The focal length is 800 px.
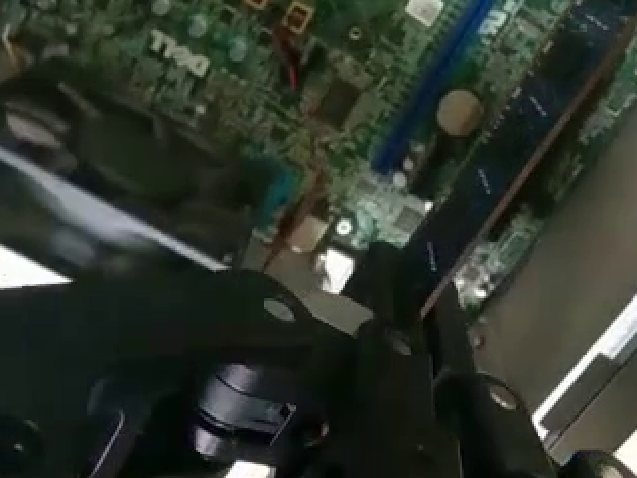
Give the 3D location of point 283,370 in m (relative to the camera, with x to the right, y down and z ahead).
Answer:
(-0.005, 0.017, 0.105)

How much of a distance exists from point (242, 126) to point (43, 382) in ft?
0.981

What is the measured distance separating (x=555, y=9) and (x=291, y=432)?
0.924 ft

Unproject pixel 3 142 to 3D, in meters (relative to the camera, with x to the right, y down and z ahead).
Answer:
(-0.090, -0.027, 0.237)

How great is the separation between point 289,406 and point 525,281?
0.922 feet

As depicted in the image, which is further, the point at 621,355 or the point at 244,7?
the point at 244,7

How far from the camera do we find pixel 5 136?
0.241 metres

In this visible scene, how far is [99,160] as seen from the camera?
0.263m

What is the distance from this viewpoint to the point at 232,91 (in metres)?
0.366

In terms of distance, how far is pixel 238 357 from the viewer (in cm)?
10.1

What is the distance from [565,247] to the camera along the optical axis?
348 millimetres

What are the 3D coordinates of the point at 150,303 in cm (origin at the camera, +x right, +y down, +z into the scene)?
(-2.1, 0.8, 10.1)

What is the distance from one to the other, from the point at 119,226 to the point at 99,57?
150 mm

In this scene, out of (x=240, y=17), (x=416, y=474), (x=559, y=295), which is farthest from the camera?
(x=240, y=17)

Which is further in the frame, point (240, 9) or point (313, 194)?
point (313, 194)

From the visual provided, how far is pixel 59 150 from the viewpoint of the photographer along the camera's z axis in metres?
0.256

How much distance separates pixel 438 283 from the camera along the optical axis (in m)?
0.141

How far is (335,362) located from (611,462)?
0.044 metres

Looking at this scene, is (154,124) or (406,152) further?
(406,152)

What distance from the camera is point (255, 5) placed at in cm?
34.4

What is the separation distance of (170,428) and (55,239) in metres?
0.151

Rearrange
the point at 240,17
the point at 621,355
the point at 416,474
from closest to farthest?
the point at 416,474 → the point at 621,355 → the point at 240,17

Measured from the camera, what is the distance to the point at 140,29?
35.9 centimetres
